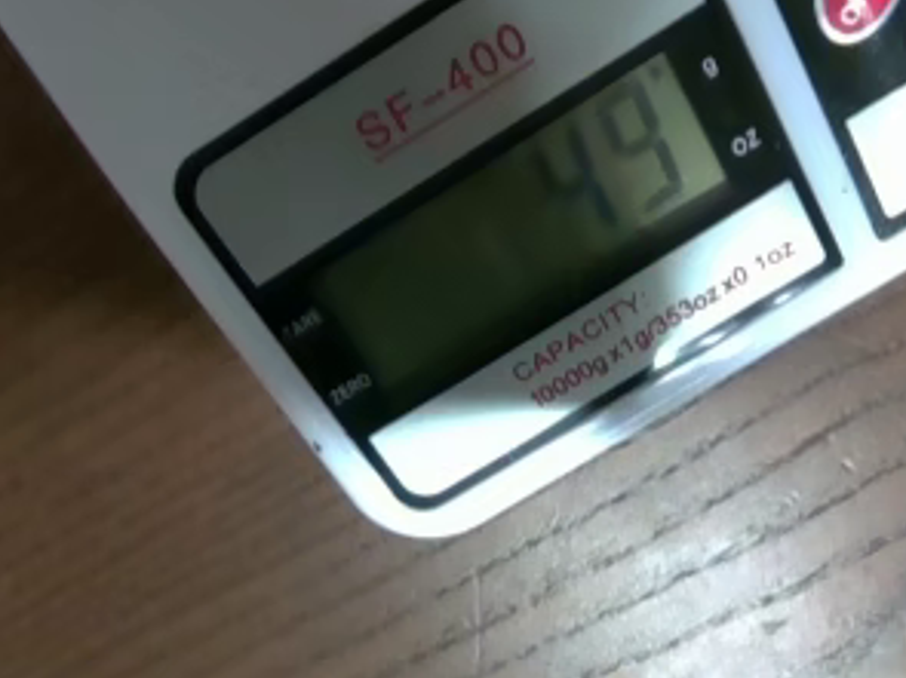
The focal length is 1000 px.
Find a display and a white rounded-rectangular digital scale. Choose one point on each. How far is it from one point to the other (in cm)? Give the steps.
Display: at (480, 262), depth ≈ 12.8 cm
White rounded-rectangular digital scale: at (529, 130), depth ≈ 12.2 cm
Offset in the image plane ≈ 1.6 cm
Depth offset = 12.8 - 12.2 = 0.6 cm
Distance = √(offset in the image plane² + depth offset²) = √(1.6² + 0.6²) = 1.7 cm
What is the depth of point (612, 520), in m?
0.160
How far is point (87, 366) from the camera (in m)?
0.148
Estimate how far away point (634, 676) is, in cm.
16.8
